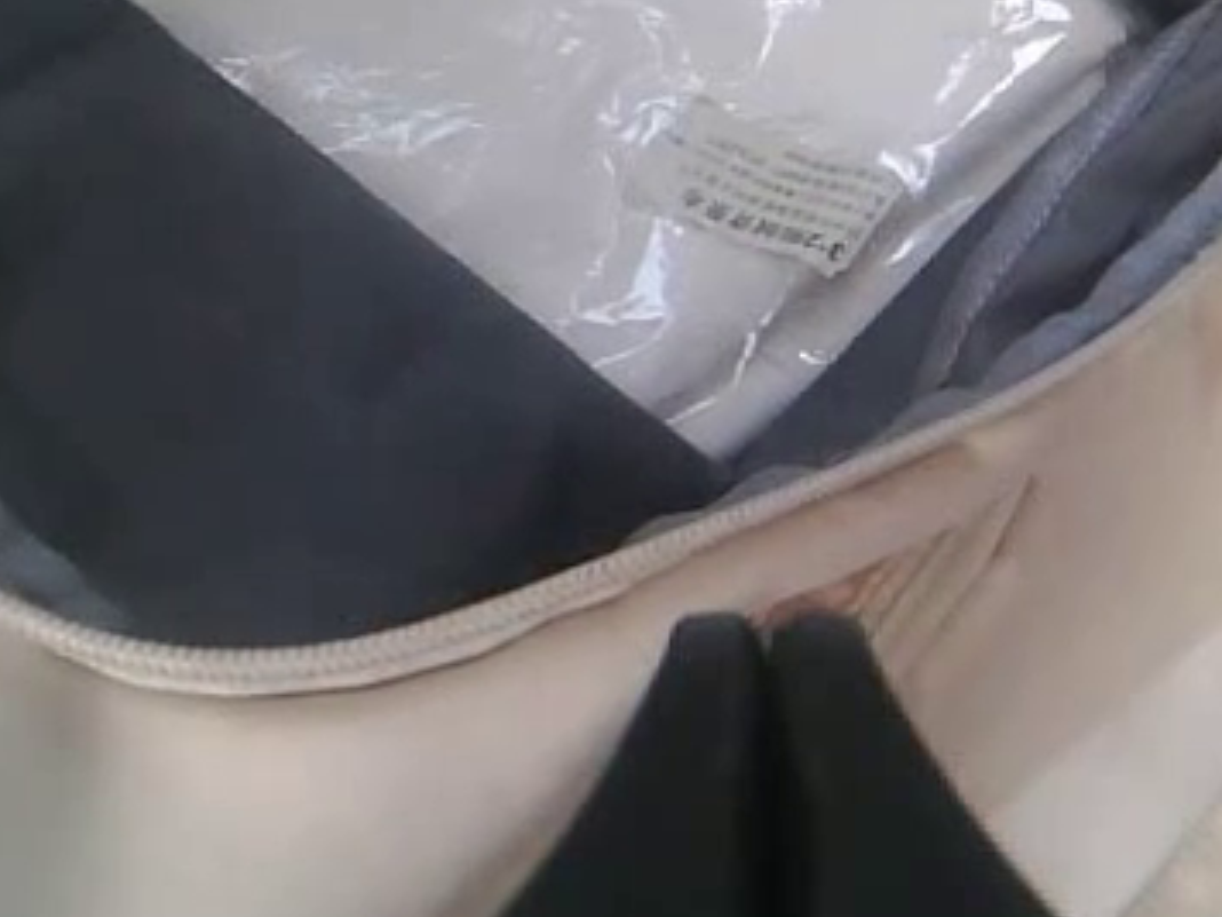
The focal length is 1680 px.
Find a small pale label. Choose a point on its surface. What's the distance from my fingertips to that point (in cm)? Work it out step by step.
Where the fingertips would meet: at (763, 737), depth ≈ 12.0 cm
Small pale label: at (739, 176), depth ≈ 33.1 cm
Ahead = object depth − fingertip depth = 33.1 − 12.0 = 21.1 cm
Right of the fingertips ≈ -0.2 cm
Down from the fingertips ≈ -5.3 cm
Straight-line distance = √(ahead² + right² + down²) = √(21.1² + (-0.2)² + (-5.3)²) = 21.8 cm
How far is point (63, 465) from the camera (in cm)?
21.1
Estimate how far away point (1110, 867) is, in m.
0.37
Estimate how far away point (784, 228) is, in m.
0.33
